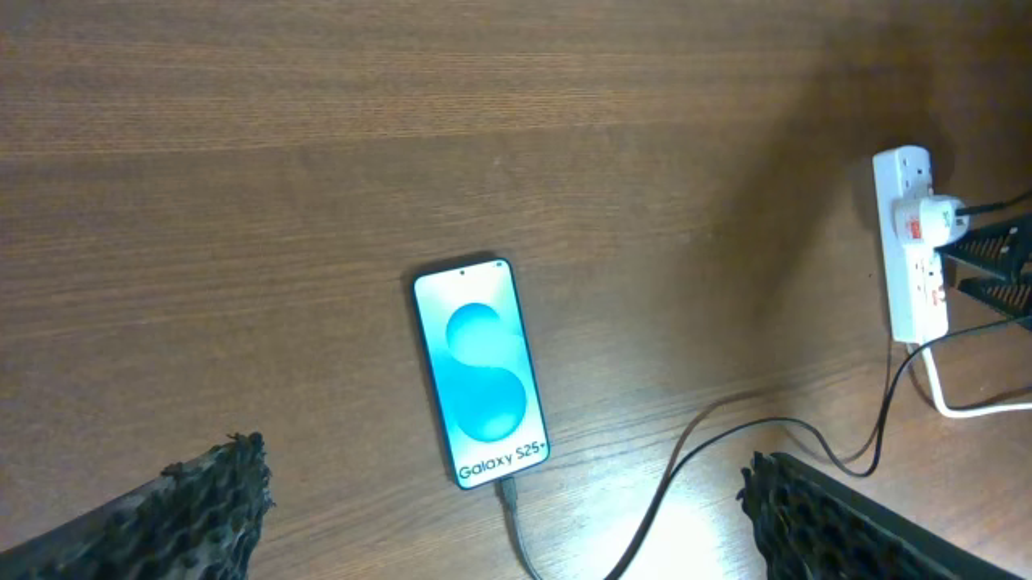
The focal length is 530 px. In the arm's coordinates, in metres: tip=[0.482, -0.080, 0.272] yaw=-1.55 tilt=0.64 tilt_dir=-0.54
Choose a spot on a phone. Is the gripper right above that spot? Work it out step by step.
Phone: at (468, 300)
Spot straight below the gripper: (361, 365)
Offset right in the image ≈ 0.071 m
Offset up in the image ≈ 0.046 m
Image right, in the arm's axes = (cos(yaw), sin(yaw)) = (cos(-1.55), sin(-1.55)) = (0.021, -1.000)
Image up, in the arm's axes = (-sin(yaw), cos(yaw)) = (1.000, 0.021)
Move = offset right × image right + offset up × image up = 0.071 × (0.021, -1.000) + 0.046 × (1.000, 0.021) = (0.047, -0.070) m
Goal = tip + move = (0.482, -0.080) + (0.047, -0.070) = (0.529, -0.150) m
Length of the move = √(0.047² + (-0.070)²) = 0.084 m
Lined up (within 0.02 m)? 0.084 ≥ 0.02, so no
